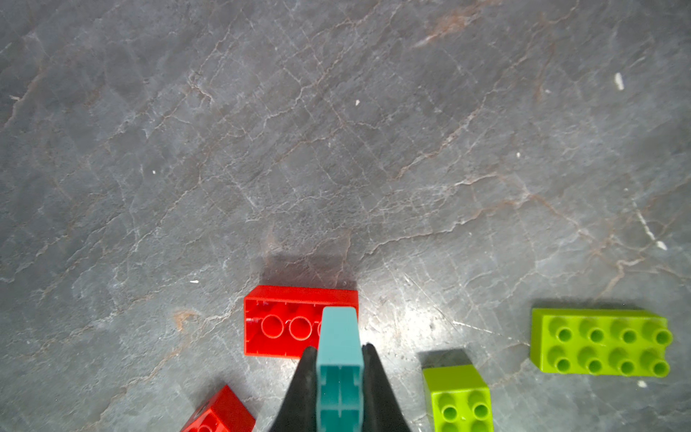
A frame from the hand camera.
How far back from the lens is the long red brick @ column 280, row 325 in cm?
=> 13.8 cm.
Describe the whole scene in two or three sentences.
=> Red and lime green toy bricks are spread over a grey, marble-like surface with pale and brownish veins. A black gripper with a teal piece at its center reaches in from the bottom edge, partly covering one of the red bricks. Light reflects off the surface near the gripper.
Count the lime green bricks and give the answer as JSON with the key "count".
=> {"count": 2}
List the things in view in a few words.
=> Toy building bricks, a gripper, a grey veined surface
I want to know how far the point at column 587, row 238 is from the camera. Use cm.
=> 14.0 cm.
